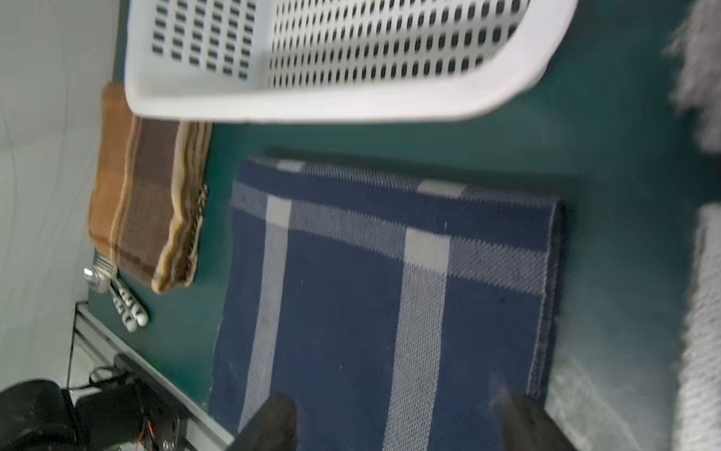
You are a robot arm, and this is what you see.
Let me know how far beyond the spot at (408,1) the spot at (228,325) sits along the viewing direction. Use cm. Reply in plain English. -> I'd say 10.1 cm.
The spot at (232,307): more than 69 cm from the lens or not? (Y/N) -> N
What distance is there between the spot at (711,88) and the spot at (232,307) (cm)? Reply in plain English. -> Straight line: 36.0 cm.
Find out if the spot at (711,88) is farther than 30 cm from the camera
(Y/N) -> N
